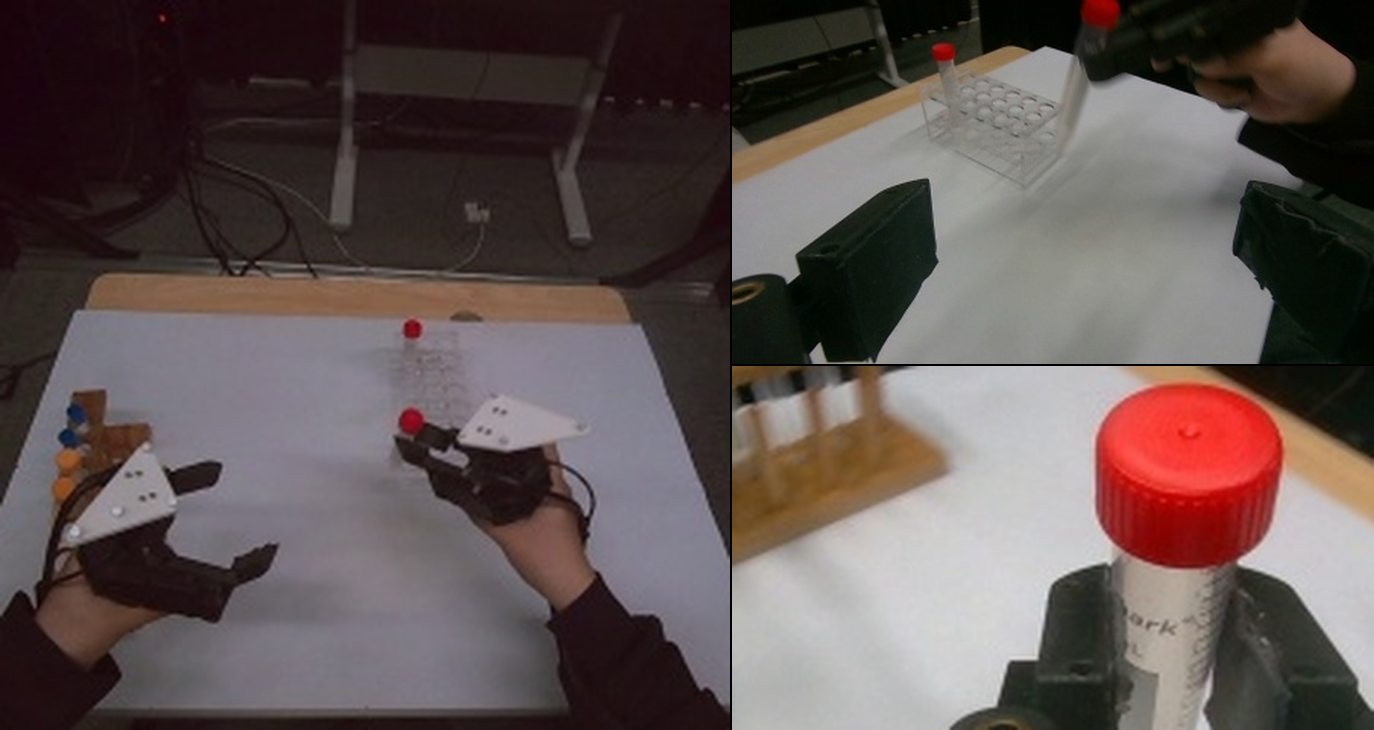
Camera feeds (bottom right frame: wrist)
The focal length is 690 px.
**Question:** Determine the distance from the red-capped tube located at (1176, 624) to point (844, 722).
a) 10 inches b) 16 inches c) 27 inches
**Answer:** a) 10 inches

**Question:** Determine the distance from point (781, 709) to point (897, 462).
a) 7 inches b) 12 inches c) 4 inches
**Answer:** a) 7 inches

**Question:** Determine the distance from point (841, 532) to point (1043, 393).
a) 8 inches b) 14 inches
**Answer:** a) 8 inches

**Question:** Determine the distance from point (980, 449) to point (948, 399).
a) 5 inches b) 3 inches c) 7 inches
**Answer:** b) 3 inches

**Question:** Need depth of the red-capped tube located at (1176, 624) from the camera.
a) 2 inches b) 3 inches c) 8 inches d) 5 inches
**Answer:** b) 3 inches

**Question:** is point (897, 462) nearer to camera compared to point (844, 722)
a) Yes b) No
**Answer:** b) No

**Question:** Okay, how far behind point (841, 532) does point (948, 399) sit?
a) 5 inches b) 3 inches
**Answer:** a) 5 inches

